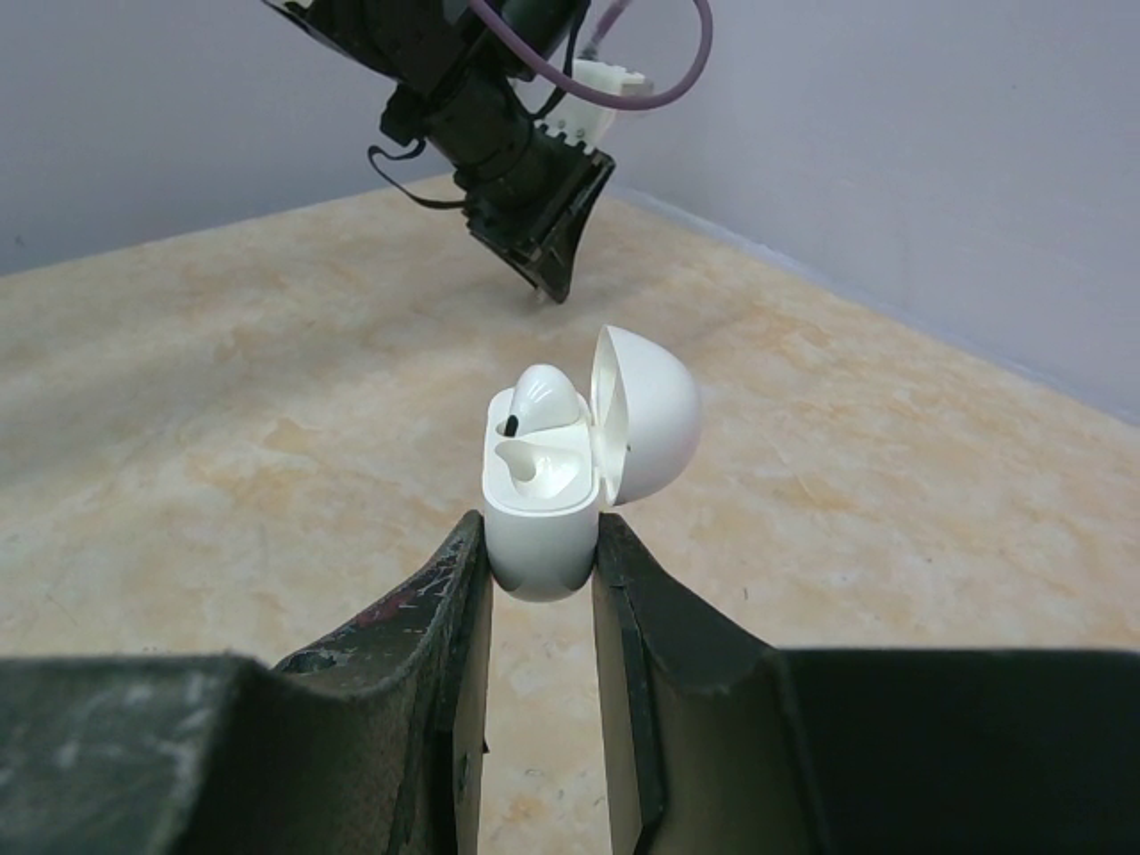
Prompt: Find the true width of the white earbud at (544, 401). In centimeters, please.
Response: about 1.3 centimetres

